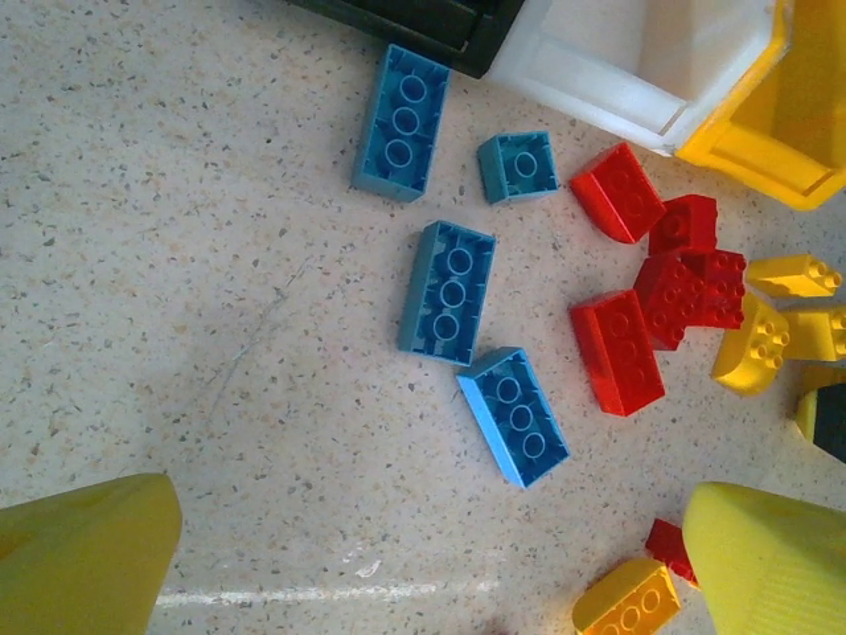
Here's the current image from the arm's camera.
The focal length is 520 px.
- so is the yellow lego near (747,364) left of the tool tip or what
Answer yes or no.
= No
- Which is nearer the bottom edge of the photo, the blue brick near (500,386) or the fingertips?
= The fingertips
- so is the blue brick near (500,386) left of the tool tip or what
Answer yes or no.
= No
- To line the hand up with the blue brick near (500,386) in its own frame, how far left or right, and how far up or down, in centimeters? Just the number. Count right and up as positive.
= [3.5, -7.8]
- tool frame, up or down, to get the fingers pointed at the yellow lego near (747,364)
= down
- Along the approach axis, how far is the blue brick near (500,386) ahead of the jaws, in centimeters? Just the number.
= 15.1
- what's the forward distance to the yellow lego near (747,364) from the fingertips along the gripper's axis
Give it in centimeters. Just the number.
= 20.8
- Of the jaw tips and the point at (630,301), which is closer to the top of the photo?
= The point at (630,301)
